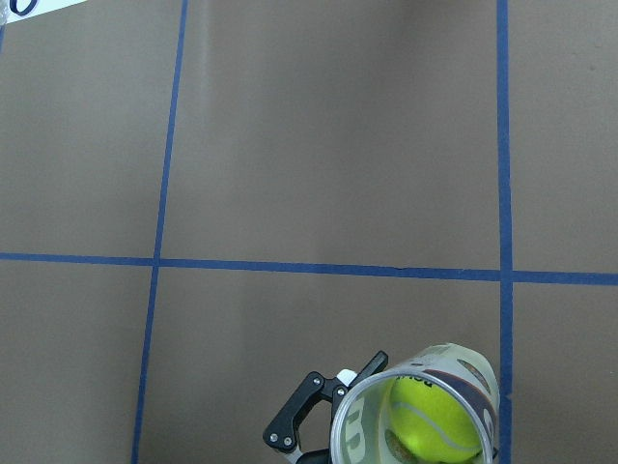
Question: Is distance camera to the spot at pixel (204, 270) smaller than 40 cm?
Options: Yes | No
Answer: No

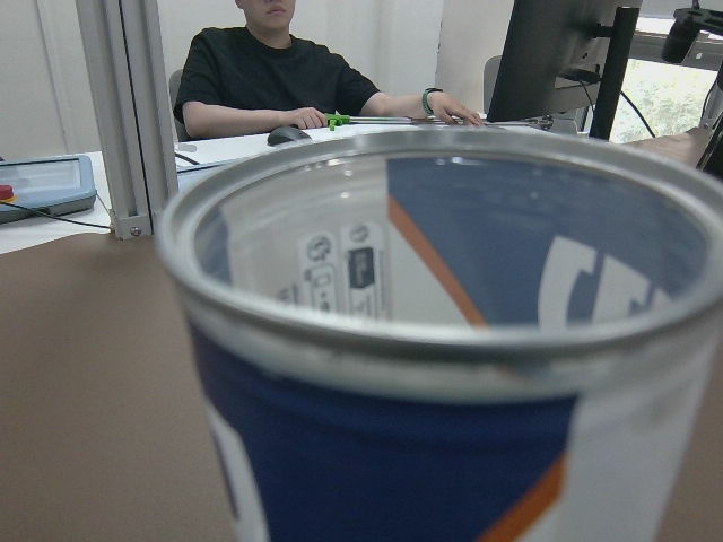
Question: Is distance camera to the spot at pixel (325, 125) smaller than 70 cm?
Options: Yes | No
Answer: No

